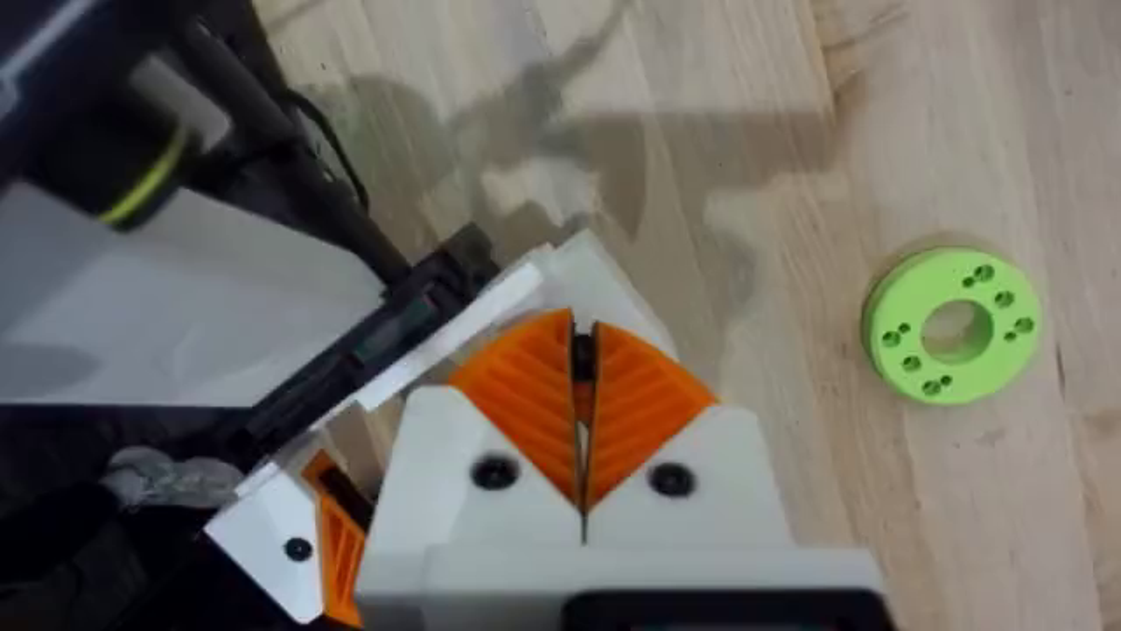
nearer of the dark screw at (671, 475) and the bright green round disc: dark screw
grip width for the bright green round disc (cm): 8.8
